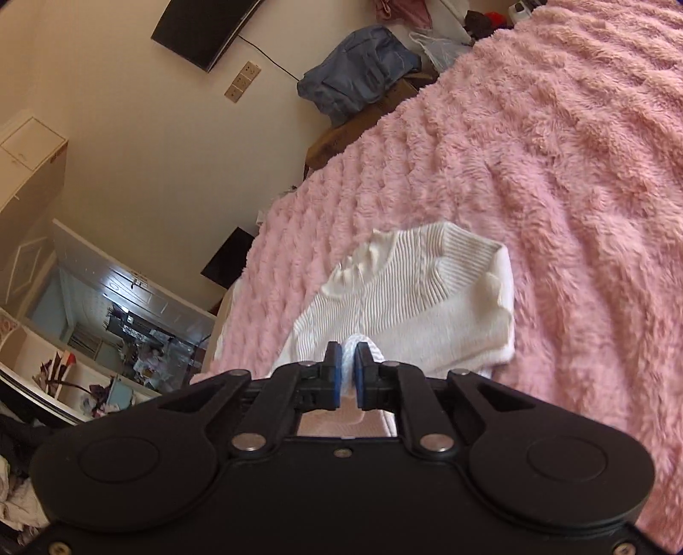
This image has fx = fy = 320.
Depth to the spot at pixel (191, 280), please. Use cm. Close to 269.1 centimetres.
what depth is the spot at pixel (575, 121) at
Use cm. Roughly 27.6 centimetres from the viewpoint.
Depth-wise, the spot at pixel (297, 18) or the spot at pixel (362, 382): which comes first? The spot at pixel (362, 382), by the look of it.
